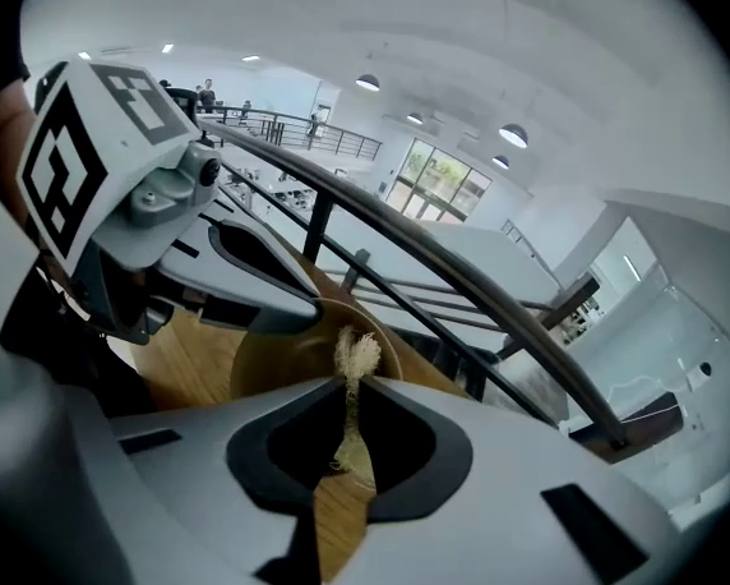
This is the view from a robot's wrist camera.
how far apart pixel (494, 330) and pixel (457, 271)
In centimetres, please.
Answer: 190.0 centimeters
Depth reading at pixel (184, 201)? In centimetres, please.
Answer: 7.1 centimeters
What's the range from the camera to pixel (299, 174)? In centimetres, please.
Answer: 61.7 centimeters
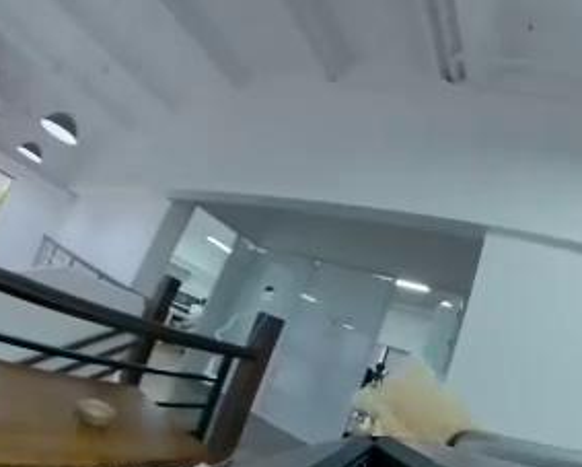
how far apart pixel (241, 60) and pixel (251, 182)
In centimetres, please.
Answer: 177.3 centimeters
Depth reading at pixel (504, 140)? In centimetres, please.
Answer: 170.1 centimeters
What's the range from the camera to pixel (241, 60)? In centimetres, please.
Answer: 359.9 centimeters
